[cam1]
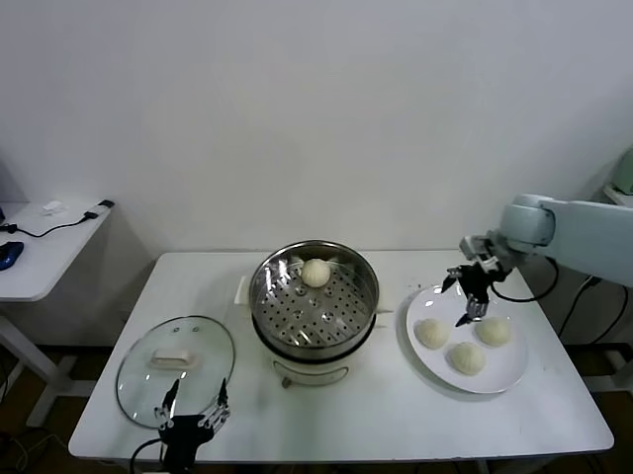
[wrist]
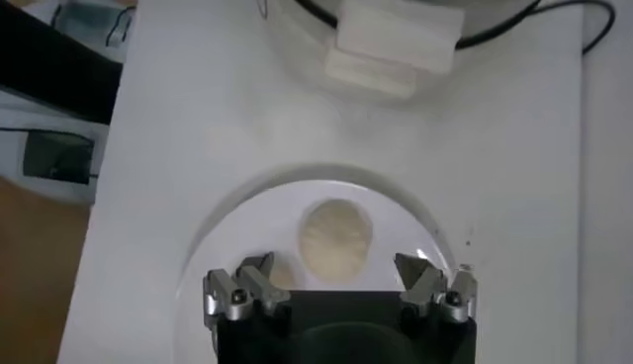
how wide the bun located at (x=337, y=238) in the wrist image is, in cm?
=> About 8.3 centimeters.
